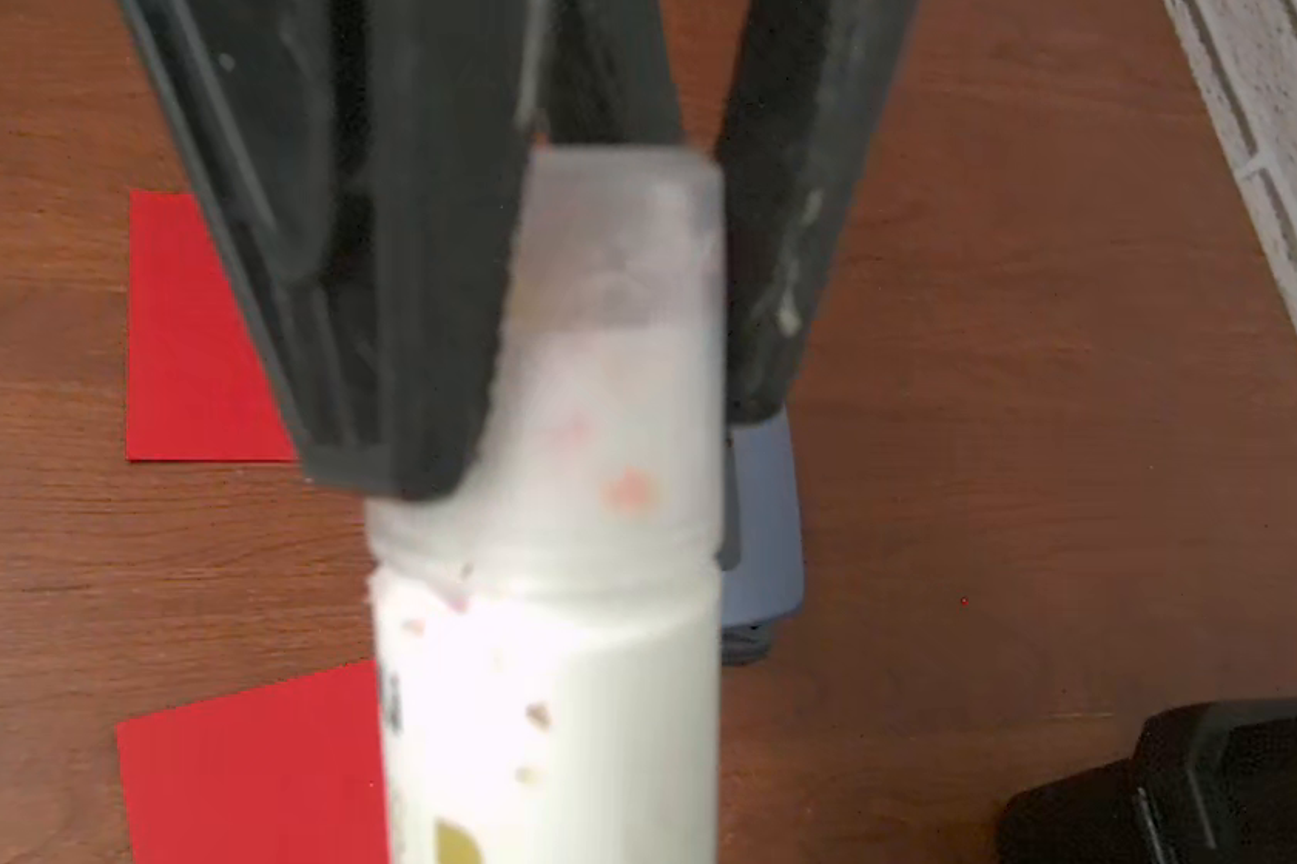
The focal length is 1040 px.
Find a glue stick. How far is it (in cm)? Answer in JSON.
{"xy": [551, 824], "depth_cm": 6.4}
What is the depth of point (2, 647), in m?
0.331
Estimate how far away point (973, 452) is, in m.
0.487
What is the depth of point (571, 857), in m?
0.065
